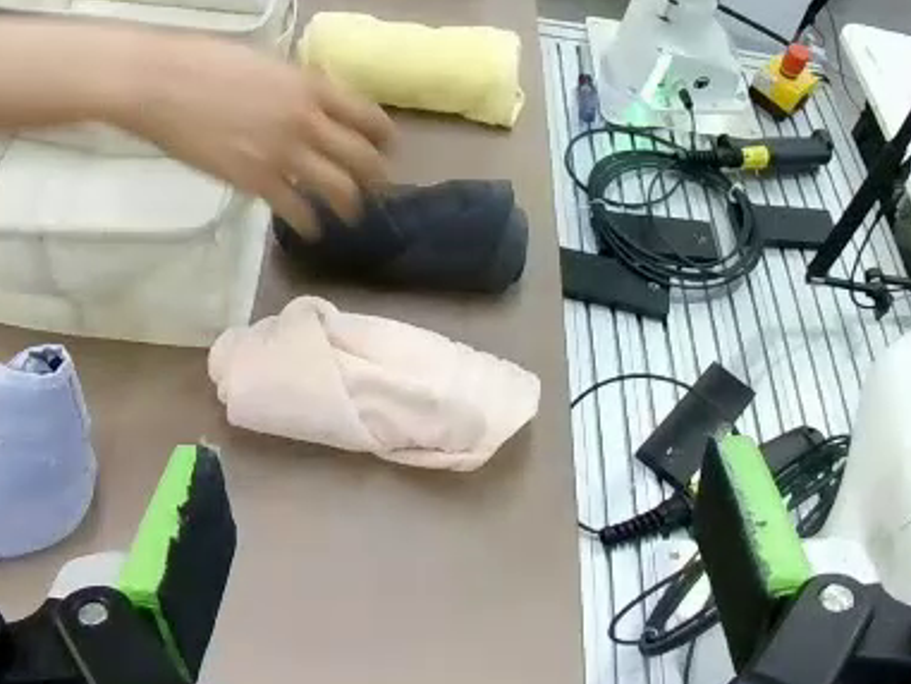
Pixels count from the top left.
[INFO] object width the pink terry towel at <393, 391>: 98 mm
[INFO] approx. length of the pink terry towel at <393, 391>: 237 mm
